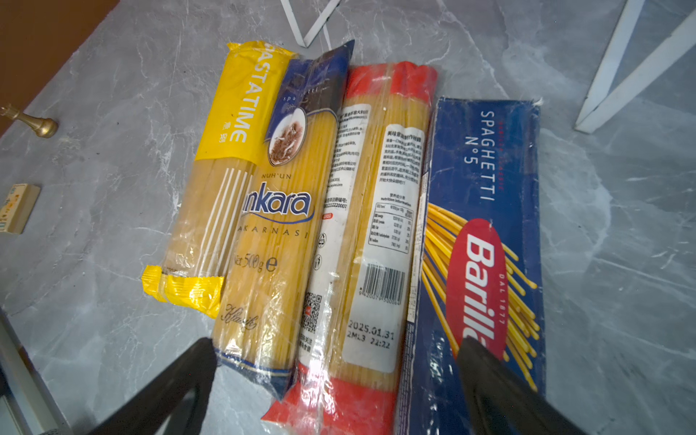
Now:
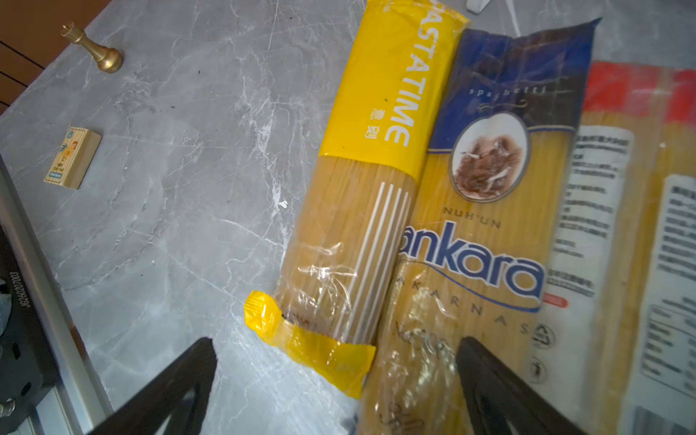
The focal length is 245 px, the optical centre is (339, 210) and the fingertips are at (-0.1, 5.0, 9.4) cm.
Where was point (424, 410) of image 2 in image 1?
[242, 301]
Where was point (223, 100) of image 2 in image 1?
[136, 140]
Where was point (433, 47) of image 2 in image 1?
[265, 75]
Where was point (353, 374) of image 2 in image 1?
[210, 298]
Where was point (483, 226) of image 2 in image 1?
[281, 179]
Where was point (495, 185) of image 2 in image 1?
[287, 153]
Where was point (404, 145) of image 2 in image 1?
[242, 141]
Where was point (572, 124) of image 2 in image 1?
[329, 107]
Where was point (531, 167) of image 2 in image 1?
[307, 137]
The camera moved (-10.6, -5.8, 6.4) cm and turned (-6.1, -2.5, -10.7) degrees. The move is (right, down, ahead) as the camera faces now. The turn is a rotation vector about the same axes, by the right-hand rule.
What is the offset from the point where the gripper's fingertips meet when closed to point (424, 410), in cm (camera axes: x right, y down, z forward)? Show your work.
Same point in image 1: (242, 301)
Lens distortion: small
With the camera's turn undone = (242, 301) rotated by (6.1, 2.5, 10.7) degrees = (245, 254)
Shift in x = 245 − 424 = -179 px
Pixels from centre = 245 − 339 = -94 px
Depth = (focal length × move right − pixels from centre × move ahead) ÷ shift = (245 × (-10.6) − (-94) × 6.4) ÷ (-179) = (-2597 − (-601.6)) ÷ (-179) = -1995.4 ÷ (-179) = 11.1 cm
Right of the camera ≈ 3.9 cm
Down from the camera ≈ 8.5 cm
Offset = (right, down, depth) − fingertips = (3.9, 8.5, 11.1) − (-0.1, 5.0, 9.4) = (4.0, 3.5, 1.7) cm
Would the fingertips close on that exact spot? no
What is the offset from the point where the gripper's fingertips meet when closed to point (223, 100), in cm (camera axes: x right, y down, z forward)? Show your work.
Same point in image 1: (136, 140)
Lens distortion: small
With the camera's turn undone = (136, 140) rotated by (6.1, 2.5, 10.7) degrees = (164, 77)
Shift in x = 164 − 223 = -59 px
Pixels from centre = 164 − 339 = -175 px
Depth = (focal length × move right − pixels from centre × move ahead) ÷ shift = (245 × (-10.6) − (-175) × 6.4) ÷ (-59) = (-2597 − (-1120)) ÷ (-59) = -1477 ÷ (-59) = 25.0 cm
Right of the camera ≈ -11.8 cm
Down from the camera ≈ -10.5 cm
Offset = (right, down, depth) − fingertips = (-11.8, -10.5, 25.0) − (-0.1, 5.0, 9.4) = (-11.7, -15.5, 15.6) cm
Would the fingertips close on that exact spot? no
